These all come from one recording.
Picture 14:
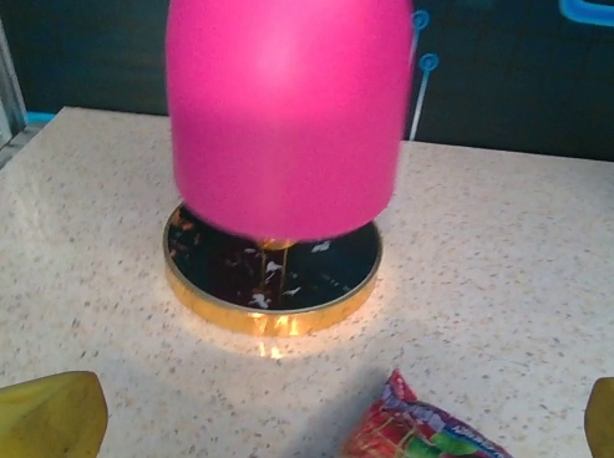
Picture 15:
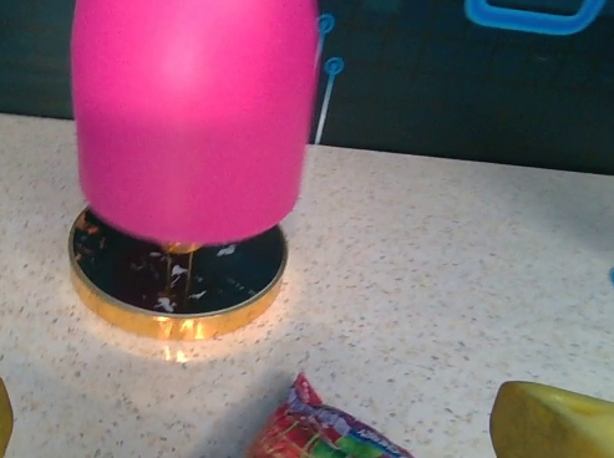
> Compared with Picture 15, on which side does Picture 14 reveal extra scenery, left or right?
left
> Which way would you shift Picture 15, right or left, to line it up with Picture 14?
right
